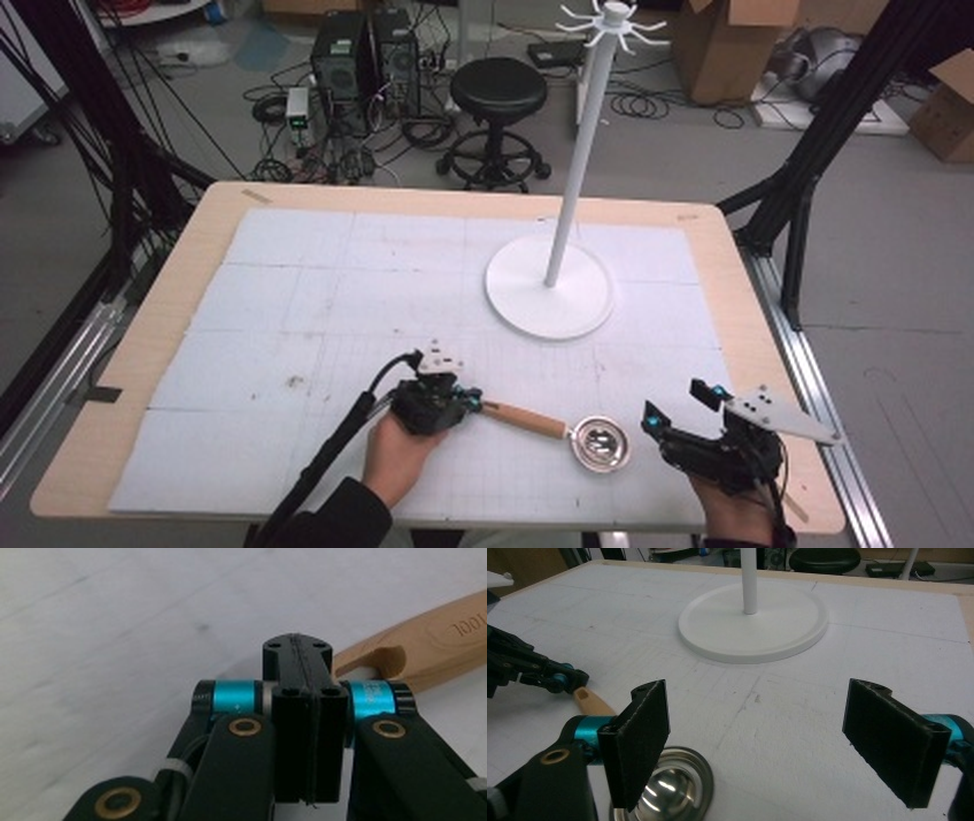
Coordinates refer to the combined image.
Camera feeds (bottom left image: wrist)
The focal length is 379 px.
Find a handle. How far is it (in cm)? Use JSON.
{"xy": [479, 625], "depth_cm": 12.3}
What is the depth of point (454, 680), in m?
0.129
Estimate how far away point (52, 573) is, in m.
0.116
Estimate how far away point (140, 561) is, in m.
0.125
